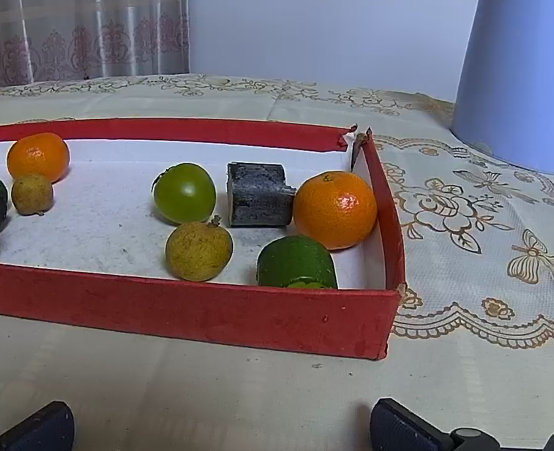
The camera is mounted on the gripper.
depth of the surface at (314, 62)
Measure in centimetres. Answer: 117.7 centimetres.
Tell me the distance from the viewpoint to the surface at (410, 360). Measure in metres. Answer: 0.183 metres.
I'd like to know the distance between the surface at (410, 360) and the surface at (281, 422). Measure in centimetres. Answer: 6.5 centimetres.
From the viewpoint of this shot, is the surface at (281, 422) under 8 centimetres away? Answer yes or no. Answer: No.
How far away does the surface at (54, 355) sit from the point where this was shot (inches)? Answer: 6.6 inches.
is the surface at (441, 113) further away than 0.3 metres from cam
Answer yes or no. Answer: Yes.
